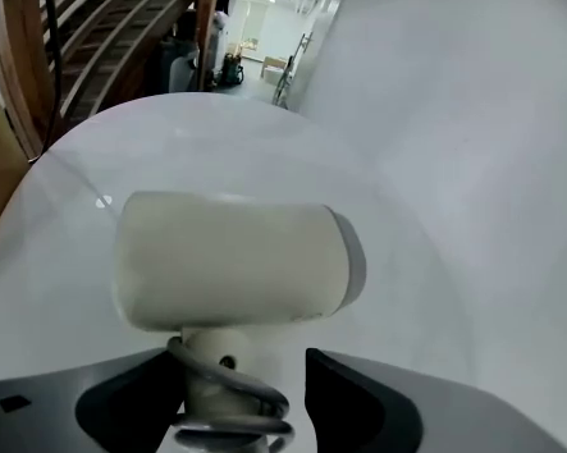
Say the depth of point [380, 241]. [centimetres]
30.9 cm
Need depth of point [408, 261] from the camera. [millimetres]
314 mm
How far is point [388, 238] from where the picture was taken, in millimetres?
319 mm
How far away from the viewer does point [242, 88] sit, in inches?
103.0 in
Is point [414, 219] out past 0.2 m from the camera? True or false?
true
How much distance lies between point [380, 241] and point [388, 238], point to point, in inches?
0.9 in
